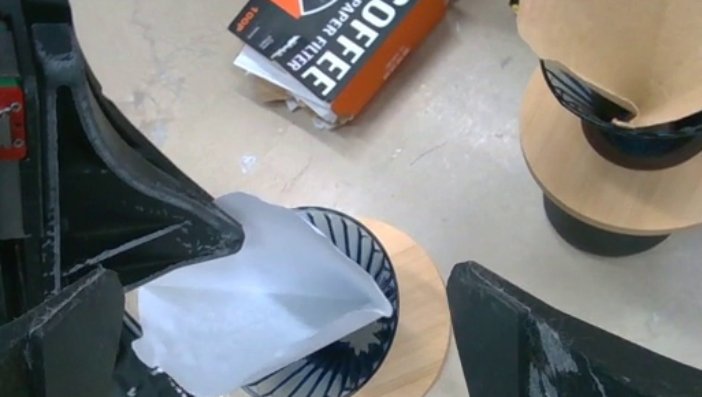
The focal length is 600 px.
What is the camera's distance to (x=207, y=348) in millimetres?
236

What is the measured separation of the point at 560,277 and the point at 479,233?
6.5cm

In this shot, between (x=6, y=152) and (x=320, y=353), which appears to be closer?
(x=6, y=152)

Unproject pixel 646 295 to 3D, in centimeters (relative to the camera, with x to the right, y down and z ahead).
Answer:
(19.9, 6.6, 42.2)

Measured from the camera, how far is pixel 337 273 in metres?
0.24

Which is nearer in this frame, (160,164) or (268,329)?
(160,164)

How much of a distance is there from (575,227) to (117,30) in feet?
1.65

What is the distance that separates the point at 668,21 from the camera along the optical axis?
299 millimetres

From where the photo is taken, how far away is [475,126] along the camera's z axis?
49.2 centimetres

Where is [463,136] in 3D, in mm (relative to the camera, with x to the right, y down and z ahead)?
(87, -48, 493)

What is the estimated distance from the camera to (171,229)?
0.687 ft

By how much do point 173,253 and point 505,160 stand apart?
321mm

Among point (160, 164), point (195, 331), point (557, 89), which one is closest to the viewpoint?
point (160, 164)

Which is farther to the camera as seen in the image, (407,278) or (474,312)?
(407,278)

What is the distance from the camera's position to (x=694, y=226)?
29.8 cm

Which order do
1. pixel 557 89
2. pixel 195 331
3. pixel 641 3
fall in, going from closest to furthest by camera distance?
pixel 195 331 → pixel 557 89 → pixel 641 3

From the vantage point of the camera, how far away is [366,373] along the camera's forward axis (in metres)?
0.26

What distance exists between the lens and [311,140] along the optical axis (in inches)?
20.85

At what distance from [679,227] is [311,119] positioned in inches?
12.45

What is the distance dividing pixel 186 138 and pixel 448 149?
24.8cm

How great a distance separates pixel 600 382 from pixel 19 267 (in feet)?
0.53

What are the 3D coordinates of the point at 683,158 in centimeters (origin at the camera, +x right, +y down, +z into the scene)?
(15.7, -1.8, 30.4)

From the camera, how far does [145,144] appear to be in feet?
0.66
